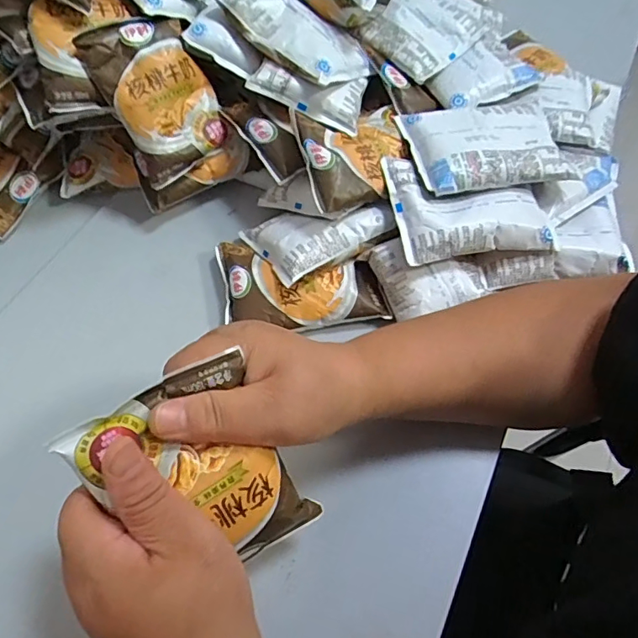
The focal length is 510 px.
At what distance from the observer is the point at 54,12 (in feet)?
1.300

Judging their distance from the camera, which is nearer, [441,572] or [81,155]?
[441,572]

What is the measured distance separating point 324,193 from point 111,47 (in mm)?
208

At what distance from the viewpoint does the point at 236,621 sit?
0.753 ft

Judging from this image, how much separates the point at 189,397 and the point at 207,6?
1.200ft

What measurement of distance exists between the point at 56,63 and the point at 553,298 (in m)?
0.410

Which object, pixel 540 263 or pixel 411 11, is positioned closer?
pixel 540 263

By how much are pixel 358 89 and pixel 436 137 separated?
3.47 inches

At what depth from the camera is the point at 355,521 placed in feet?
1.092

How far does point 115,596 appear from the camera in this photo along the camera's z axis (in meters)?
0.217

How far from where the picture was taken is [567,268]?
1.343 feet

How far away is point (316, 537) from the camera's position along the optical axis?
330mm

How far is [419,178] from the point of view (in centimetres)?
40.4

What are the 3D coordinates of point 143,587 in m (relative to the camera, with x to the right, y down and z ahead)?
(-0.075, 0.114, 0.218)

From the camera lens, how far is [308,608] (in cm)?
31.4

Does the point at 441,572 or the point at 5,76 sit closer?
the point at 441,572

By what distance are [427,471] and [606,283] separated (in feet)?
0.580

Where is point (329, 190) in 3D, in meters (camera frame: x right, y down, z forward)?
(0.008, -0.099, 0.391)

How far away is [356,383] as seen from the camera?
285 mm

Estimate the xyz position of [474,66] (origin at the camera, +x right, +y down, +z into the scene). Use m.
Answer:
(0.141, -0.229, 0.459)

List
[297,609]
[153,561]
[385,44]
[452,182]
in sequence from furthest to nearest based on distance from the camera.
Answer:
[385,44] > [452,182] > [297,609] > [153,561]

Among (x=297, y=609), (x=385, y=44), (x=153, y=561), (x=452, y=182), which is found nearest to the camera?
(x=153, y=561)

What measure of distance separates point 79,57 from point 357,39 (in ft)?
0.797
